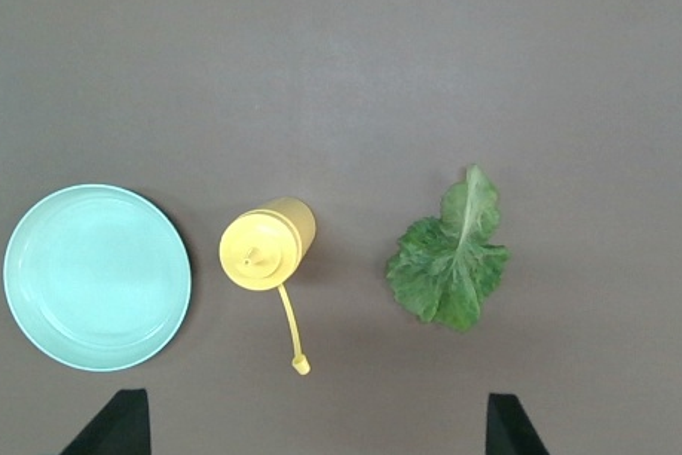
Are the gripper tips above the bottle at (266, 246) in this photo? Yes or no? No.
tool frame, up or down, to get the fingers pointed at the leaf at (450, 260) Move down.
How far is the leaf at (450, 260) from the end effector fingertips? Estimated at 44.2 cm.
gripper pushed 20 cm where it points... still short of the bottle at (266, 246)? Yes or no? Yes.
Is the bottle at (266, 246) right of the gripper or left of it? Left, I think.
